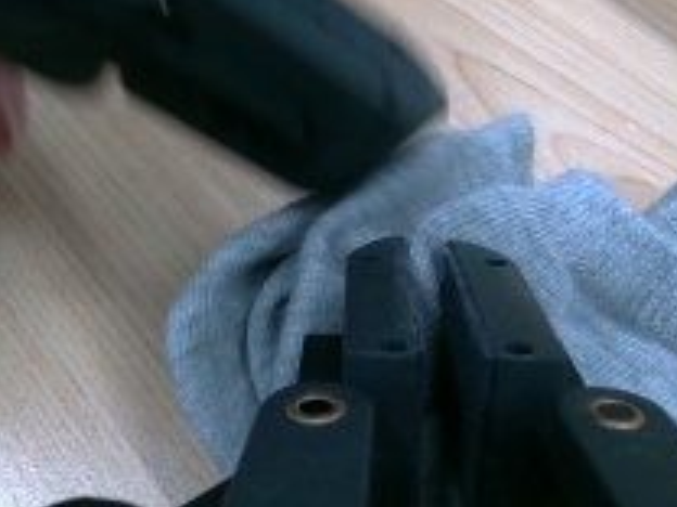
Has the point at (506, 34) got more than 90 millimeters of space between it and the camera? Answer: yes
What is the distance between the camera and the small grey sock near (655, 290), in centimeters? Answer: 9.4 centimeters or so.
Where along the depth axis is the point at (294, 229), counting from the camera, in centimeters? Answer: It's about 10.0 centimeters away.
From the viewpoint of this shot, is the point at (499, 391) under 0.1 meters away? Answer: yes
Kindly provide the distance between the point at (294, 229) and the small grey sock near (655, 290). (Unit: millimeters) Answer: Straight line: 50 millimeters.
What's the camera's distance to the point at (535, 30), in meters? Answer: That's 0.169 meters.
